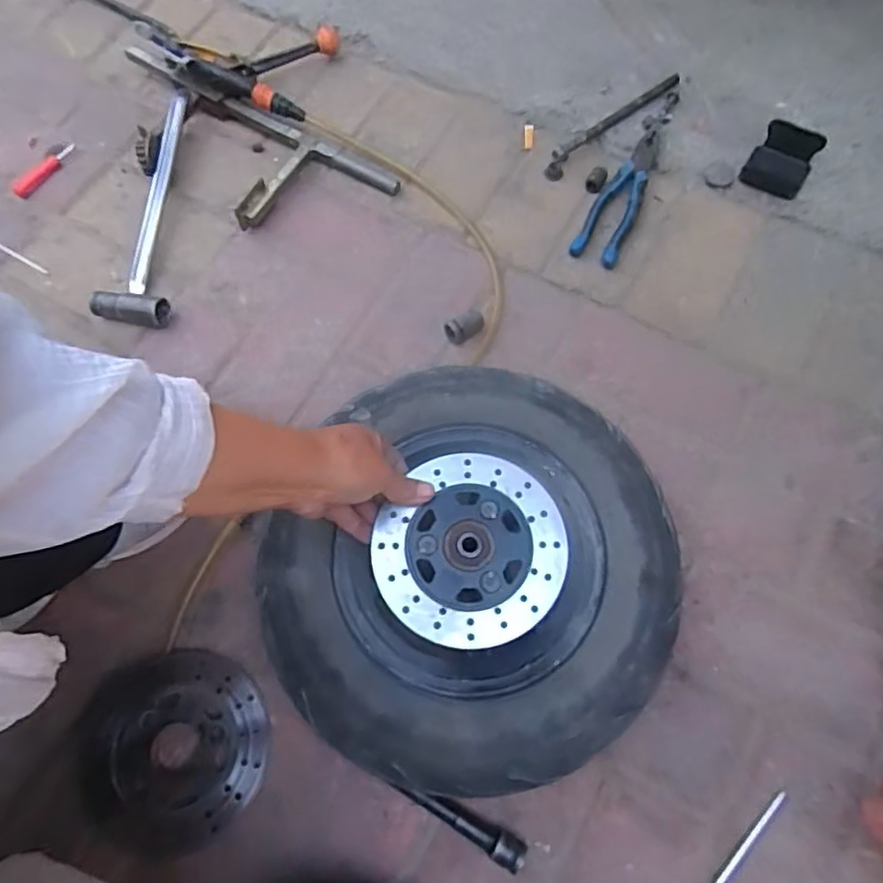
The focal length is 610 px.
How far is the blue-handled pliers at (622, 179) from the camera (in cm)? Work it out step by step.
Edges: (658, 133), (600, 259)
True span across the line of sight ≈ 16.3 cm
Span in the image = √((658 - 600)² + (259 - 133)²) = 139 px
Distance from the camera = focal length · true span / span in the image = 610 · 16.3 / 139 = 71.5 cm
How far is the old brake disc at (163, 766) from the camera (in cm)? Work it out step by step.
Edges: (178, 648), (176, 856)
True span across the line of sight ≈ 17.6 cm
Span in the image = √((178 - 176)² + (856 - 648)²) = 208 px
Distance from the camera = focal length · true span / span in the image = 610 · 17.6 / 208 = 51.6 cm
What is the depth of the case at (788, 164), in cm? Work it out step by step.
Edges: (800, 127), (762, 192)
True span across the line of sight ≈ 8.8 cm
Span in the image = √((800 - 762)² + (192 - 127)²) = 75 px
Distance from the camera = focal length · true span / span in the image = 610 · 8.8 / 75 = 71.6 cm
